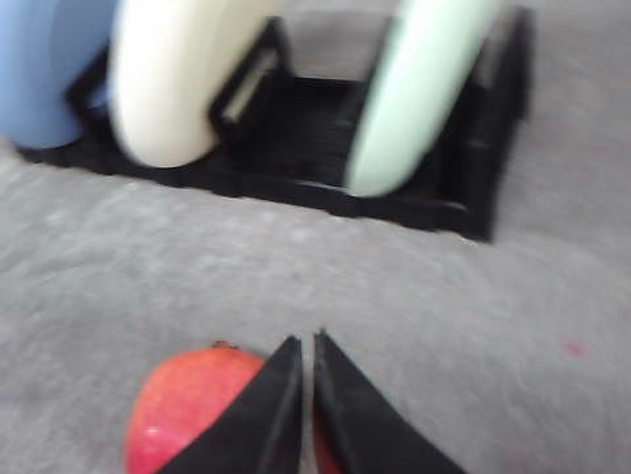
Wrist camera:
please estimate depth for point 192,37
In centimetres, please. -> 31.9 cm
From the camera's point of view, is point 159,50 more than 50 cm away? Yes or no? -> no
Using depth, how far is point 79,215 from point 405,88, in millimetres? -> 301 mm
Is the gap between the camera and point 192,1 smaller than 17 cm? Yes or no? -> no
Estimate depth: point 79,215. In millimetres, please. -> 450 mm
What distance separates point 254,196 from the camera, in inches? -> 16.3 in
